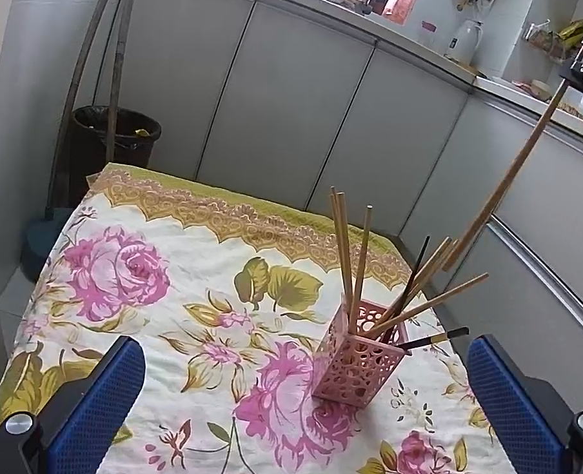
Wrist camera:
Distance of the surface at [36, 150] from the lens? 75.1 centimetres
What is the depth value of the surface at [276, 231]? 69.8 centimetres
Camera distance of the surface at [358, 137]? 130.3 centimetres
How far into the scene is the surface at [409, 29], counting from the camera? 161.4 centimetres
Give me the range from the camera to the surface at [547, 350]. 78.2 centimetres
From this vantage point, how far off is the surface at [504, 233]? 101.3 centimetres
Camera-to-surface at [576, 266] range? 75.8 centimetres
